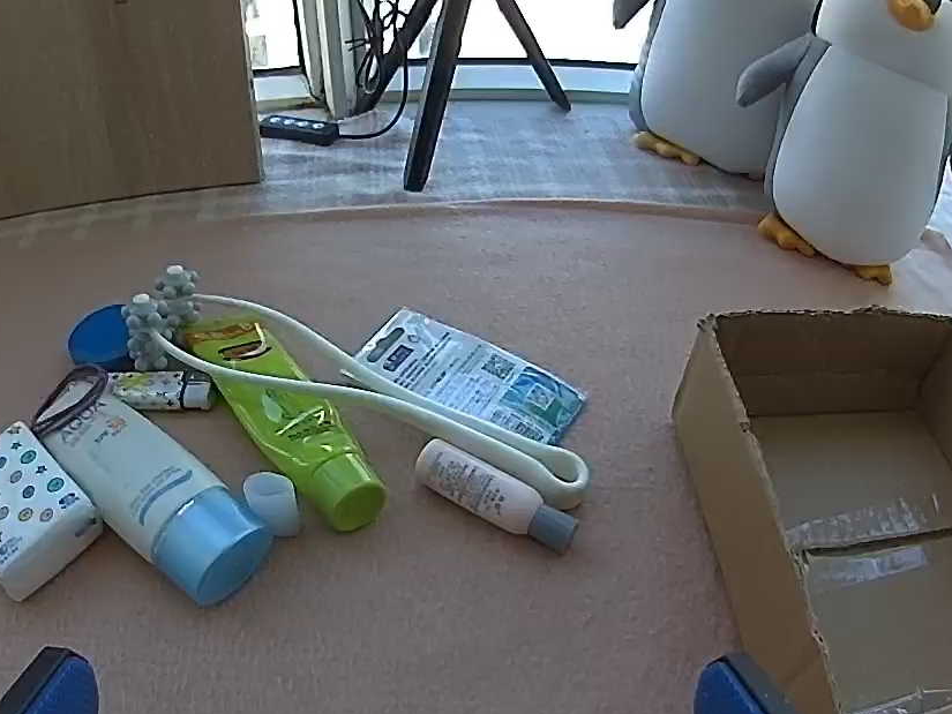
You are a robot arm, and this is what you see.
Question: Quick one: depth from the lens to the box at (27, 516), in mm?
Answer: 276 millimetres.

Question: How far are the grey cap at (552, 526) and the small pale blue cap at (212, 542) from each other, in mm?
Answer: 134 millimetres.

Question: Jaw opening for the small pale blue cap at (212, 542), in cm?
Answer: 3.9 centimetres.

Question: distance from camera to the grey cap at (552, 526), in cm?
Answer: 28.0 centimetres.

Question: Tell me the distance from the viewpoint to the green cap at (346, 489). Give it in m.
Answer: 0.282 metres.

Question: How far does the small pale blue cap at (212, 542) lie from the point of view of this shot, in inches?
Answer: 10.4 inches.

